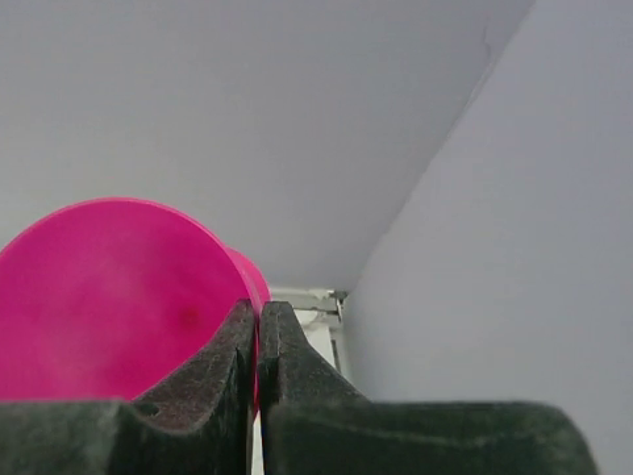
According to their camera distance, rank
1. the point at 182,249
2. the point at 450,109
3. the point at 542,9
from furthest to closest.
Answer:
the point at 450,109 → the point at 542,9 → the point at 182,249

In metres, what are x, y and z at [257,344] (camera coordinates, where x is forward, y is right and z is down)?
(0.115, -0.013, 0.024)

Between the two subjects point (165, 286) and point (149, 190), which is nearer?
point (165, 286)

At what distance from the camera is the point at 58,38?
423 millimetres

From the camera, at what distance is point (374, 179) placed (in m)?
0.602

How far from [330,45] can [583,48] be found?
0.203 metres

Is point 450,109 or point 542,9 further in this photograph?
point 450,109

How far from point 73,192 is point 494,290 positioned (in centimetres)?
44.4

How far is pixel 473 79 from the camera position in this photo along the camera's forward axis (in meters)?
0.516

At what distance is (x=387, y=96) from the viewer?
51.7 cm

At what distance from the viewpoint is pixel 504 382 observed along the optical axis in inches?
17.84

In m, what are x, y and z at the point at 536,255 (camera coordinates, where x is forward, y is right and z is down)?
(0.437, 0.181, 0.015)

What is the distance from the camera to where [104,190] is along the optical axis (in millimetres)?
554

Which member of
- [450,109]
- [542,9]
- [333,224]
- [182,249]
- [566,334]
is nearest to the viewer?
[182,249]

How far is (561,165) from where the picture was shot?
422mm

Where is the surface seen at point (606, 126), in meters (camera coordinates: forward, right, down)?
(0.387, 0.210, -0.080)

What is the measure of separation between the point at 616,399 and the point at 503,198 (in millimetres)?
194

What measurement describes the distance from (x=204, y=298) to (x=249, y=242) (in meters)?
0.476

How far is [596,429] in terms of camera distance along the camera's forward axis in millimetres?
367

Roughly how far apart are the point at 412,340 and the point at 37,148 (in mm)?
448

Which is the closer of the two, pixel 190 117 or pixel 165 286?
pixel 165 286

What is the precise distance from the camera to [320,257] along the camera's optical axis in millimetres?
700

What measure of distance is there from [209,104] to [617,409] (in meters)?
0.413
